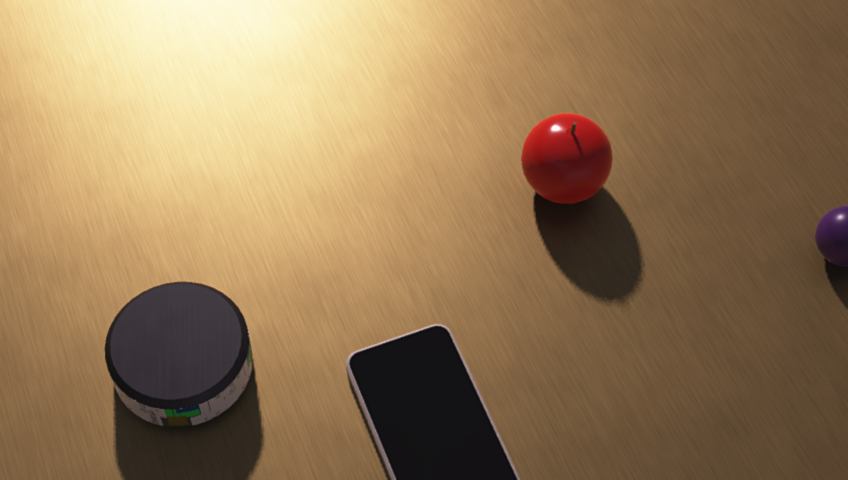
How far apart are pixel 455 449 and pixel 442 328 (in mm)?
81

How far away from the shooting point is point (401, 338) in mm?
758

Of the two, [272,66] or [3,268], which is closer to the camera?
[3,268]

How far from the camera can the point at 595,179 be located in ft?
2.598

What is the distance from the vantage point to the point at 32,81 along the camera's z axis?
867 mm

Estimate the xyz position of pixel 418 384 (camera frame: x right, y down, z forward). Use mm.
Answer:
(-3, 88, 742)

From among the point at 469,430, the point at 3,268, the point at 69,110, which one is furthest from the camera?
the point at 69,110

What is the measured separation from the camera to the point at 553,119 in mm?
800

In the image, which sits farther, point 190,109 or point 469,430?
point 190,109

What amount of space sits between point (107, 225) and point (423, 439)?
0.847 feet

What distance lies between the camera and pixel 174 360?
715mm

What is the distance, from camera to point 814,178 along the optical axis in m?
0.845

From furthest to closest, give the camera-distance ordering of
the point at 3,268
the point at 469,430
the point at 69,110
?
1. the point at 69,110
2. the point at 3,268
3. the point at 469,430

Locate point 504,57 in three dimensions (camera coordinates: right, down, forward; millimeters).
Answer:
(59, -134, 894)

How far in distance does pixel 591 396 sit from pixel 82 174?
37.1cm

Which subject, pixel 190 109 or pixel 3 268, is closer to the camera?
pixel 3 268

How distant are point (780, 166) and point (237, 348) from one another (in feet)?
1.307

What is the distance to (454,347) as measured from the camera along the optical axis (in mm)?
756

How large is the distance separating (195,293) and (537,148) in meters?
0.237

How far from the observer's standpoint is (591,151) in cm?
78.6

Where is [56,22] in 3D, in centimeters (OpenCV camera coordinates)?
(-27.1, -16.0, 89.7)

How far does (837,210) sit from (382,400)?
320mm

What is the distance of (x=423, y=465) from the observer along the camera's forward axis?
2.342 ft
